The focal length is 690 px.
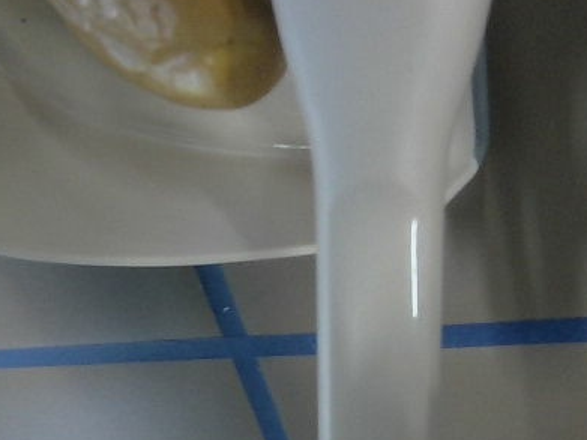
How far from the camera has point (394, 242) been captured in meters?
0.122

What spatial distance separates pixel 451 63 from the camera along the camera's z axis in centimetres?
11.7

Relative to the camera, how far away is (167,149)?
8.19 inches

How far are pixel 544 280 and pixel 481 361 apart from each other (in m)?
0.038

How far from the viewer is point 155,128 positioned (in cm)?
20.8

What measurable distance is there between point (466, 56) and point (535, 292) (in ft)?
0.350

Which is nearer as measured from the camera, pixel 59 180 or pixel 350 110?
pixel 350 110

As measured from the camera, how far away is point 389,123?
0.117 metres

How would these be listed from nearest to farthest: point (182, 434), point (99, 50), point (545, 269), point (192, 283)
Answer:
1. point (99, 50)
2. point (545, 269)
3. point (192, 283)
4. point (182, 434)

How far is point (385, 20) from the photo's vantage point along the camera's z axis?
11.3 cm

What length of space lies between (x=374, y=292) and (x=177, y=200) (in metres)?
0.095

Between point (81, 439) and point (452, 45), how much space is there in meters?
0.259

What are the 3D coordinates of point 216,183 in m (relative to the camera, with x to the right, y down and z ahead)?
(-0.022, -0.010, 0.201)

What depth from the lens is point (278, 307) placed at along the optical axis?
0.235 metres

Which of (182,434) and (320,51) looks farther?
(182,434)

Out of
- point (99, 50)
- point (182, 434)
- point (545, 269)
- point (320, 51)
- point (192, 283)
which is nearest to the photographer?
point (320, 51)

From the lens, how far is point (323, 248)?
126mm

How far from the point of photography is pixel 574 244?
19.2 centimetres

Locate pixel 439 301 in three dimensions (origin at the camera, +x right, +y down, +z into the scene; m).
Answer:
(0.027, 0.015, 0.129)

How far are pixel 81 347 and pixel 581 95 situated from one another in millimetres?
202

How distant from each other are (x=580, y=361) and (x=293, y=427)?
0.110 metres

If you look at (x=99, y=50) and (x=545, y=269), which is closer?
(x=99, y=50)

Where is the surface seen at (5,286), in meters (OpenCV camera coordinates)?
(-0.111, 0.026, 0.271)
